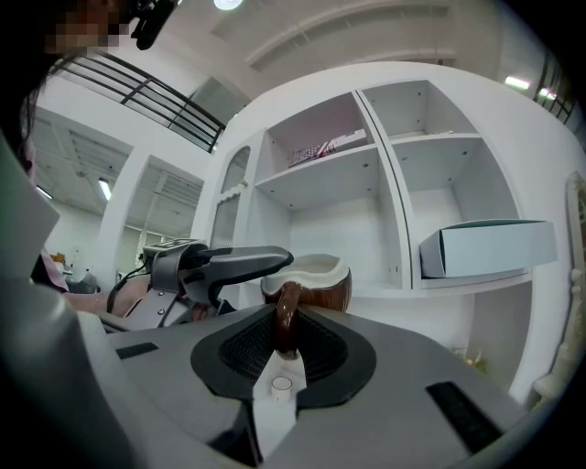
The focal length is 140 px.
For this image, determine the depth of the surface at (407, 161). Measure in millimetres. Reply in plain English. From where the picture was taken, the surface at (407, 161) is about 282 mm away.
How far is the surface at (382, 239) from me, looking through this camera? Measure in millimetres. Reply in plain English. The surface at (382, 239) appears at a camera distance of 432 mm.
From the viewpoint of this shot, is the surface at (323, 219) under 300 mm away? no
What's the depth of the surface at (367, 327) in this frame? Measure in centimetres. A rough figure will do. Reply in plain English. The camera is separated from the surface at (367, 327) by 6 cm.
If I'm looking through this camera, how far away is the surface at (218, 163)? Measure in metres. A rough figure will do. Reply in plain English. In camera coordinates, the surface at (218, 163) has a depth of 1.49 m.
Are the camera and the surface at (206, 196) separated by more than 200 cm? no
